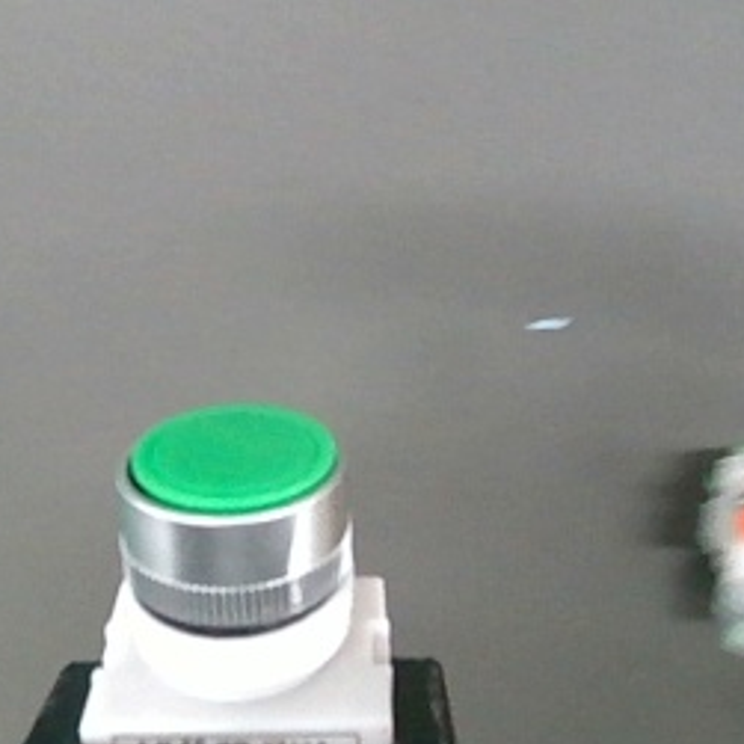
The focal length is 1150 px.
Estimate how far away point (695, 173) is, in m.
0.346
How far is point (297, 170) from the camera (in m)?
0.350
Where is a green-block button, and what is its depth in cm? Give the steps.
Pixel: (229, 460)
Edge pixels: (131, 459), (336, 459)
Size in the image = 336 - 131 = 205 px
True size ~ 2.4 cm
Distance = focal length * true size / size in the image = 1150 * 2.4 / 205 = 13.5 cm
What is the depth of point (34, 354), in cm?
37.2
